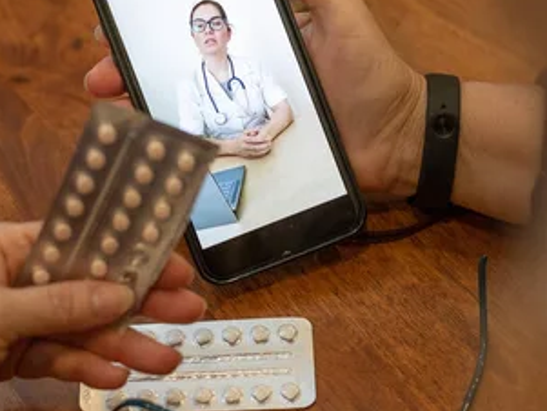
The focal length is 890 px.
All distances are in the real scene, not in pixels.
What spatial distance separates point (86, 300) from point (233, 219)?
12 cm

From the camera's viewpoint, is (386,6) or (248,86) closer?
(248,86)

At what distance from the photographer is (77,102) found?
1.79ft

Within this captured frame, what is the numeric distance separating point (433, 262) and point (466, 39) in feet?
0.53

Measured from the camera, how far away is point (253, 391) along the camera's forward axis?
0.44 meters

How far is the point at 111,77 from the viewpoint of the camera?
0.51 m

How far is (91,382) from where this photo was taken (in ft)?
1.40

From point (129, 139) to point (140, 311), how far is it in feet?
0.33

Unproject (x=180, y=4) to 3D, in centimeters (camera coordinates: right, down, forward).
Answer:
(-5, -11, 49)

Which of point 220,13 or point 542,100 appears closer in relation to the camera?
point 542,100

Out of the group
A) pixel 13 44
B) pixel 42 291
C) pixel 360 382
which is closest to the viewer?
pixel 42 291

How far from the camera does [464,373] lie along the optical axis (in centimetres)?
45

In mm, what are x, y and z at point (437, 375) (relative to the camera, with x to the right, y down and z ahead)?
(82, 86, 447)

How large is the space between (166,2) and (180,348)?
19cm

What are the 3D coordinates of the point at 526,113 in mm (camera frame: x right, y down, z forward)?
(145, -53, 507)

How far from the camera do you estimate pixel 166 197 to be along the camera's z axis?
1.20 feet

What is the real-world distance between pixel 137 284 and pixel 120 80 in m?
0.16

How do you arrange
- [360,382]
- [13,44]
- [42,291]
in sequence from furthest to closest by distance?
[13,44], [360,382], [42,291]

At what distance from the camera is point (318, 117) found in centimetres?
50

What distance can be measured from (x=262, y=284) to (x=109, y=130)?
16 centimetres

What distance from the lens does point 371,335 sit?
46 cm

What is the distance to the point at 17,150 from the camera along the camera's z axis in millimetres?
529

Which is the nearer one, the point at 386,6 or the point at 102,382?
the point at 102,382
